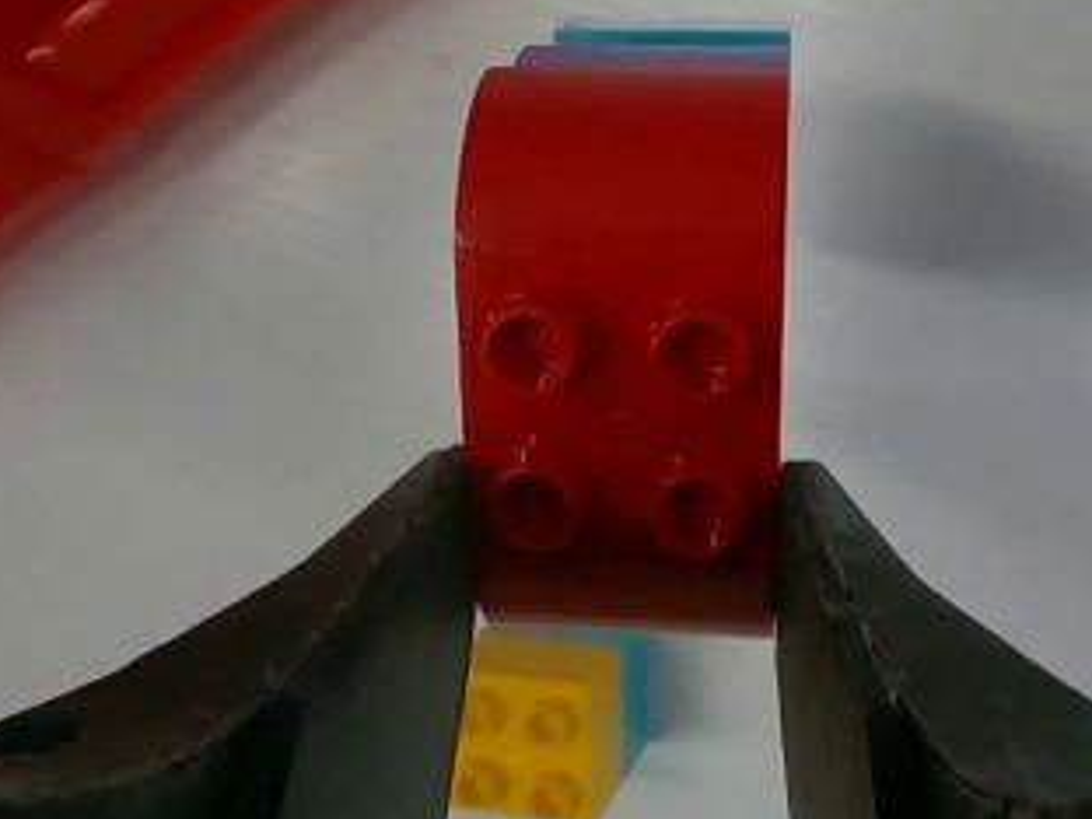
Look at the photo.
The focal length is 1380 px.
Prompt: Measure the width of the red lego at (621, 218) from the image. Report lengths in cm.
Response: 3.1 cm

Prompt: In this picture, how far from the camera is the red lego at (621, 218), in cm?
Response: 13.1 cm

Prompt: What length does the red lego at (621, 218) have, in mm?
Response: 57 mm

